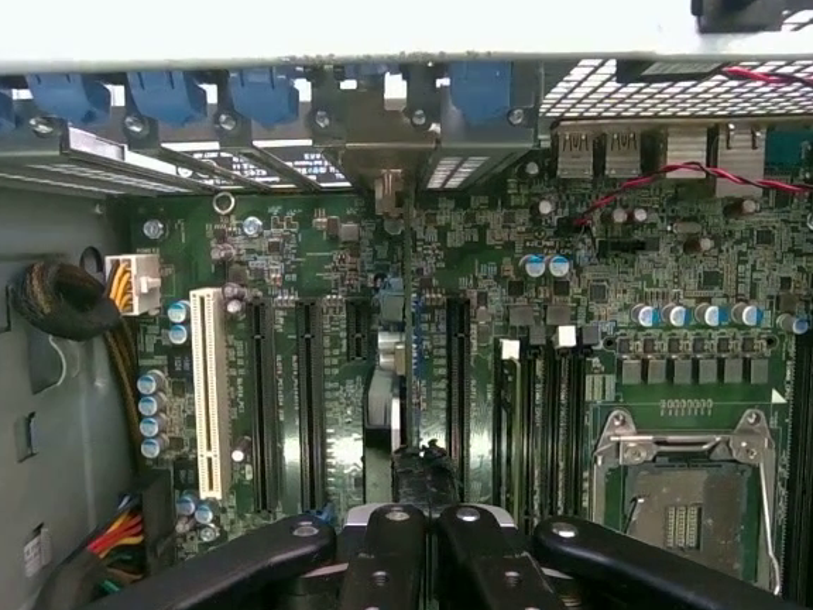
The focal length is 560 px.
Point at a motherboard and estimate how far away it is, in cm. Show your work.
Location: (594, 363)
Edge pixels: (138, 342), (799, 378)
Span in pixels = √((799 - 138)² + (378 - 342)²) = 662 px
True span ≈ 27.6 cm
Distance from the camera = focal length · true span / span in pixels = 560 · 27.6 / 662 = 23.3 cm
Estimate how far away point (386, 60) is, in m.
0.08
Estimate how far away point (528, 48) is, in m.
0.08
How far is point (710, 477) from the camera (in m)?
0.23
